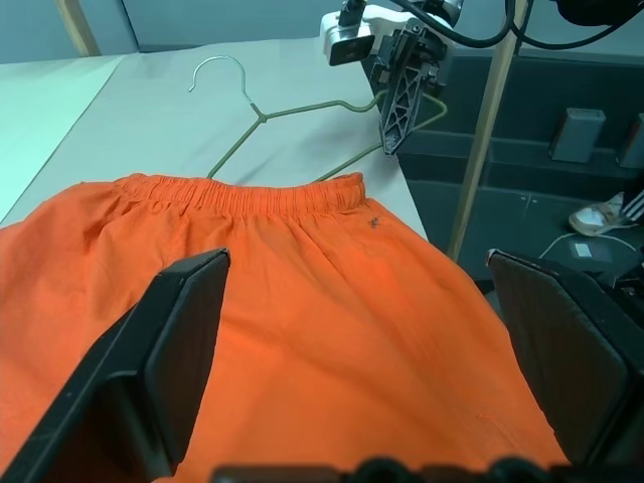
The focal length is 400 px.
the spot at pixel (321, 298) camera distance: 260 mm.
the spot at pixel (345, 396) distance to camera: 220 mm.
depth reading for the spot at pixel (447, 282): 278 mm.
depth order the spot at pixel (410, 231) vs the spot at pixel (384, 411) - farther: The spot at pixel (410, 231).
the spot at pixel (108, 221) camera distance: 328 mm.
